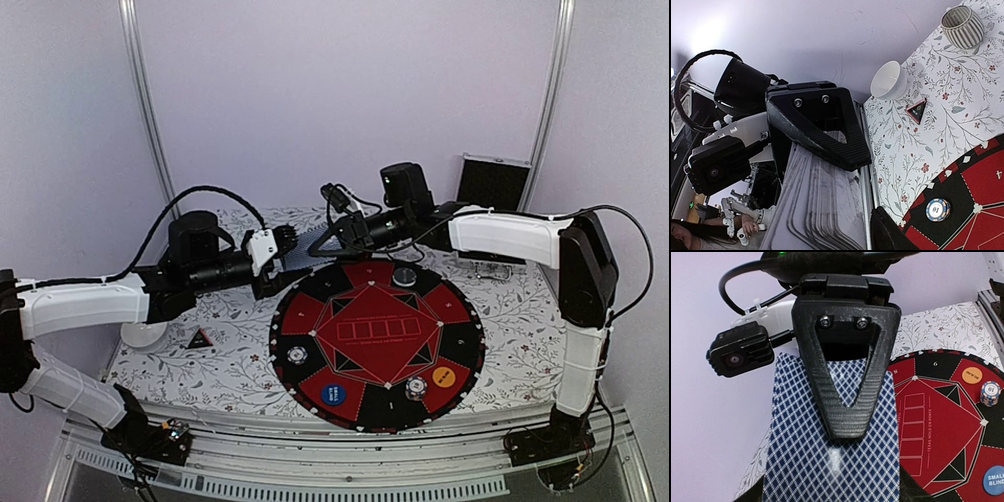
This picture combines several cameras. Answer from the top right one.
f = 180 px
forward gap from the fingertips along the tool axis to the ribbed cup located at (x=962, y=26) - 25.9 centimetres
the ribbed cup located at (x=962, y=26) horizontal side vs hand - right
